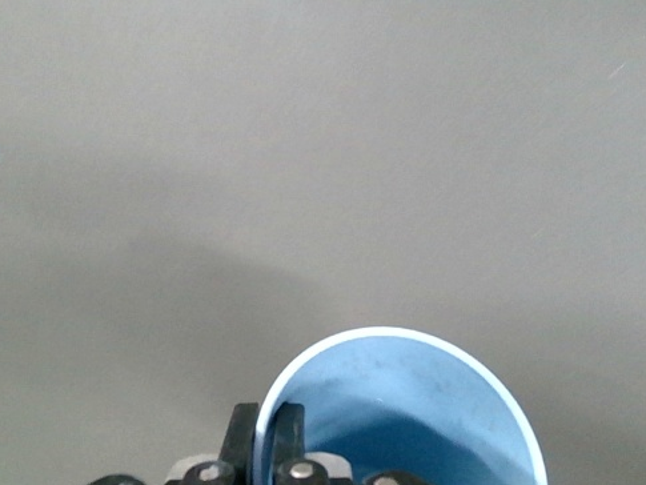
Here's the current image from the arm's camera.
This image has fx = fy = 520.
[request] Estimate the distance between the camera and the light-blue cup at column 405, row 443. No need to be exact.
[reply] approximately 185mm
[request] Checking: how far is point column 524, row 300 from my camera right now? No need to be exact.
[reply] approximately 294mm
[request] distance from point column 524, row 300 to the light-blue cup at column 405, row 443? No need to be exact.
[reply] approximately 142mm
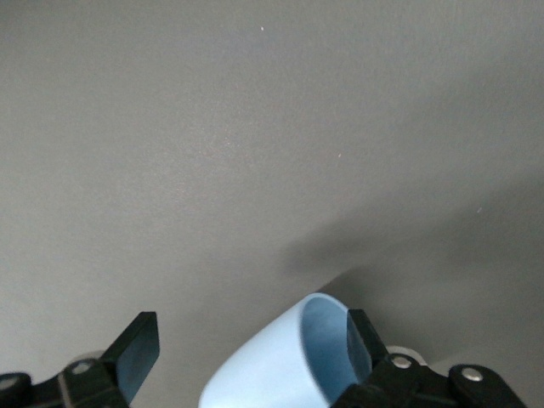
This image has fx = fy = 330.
[request] Estimate the distance between the camera and the cup at column 272, row 374. No need to be exact.
[reply] approximately 157mm
[request] Checking: how far is point column 19, row 70 from my camera right now? No need to be exact.
[reply] approximately 248mm
[request] distance from the cup at column 272, row 374 to point column 21, row 233? No need to be exact.
[reply] approximately 260mm
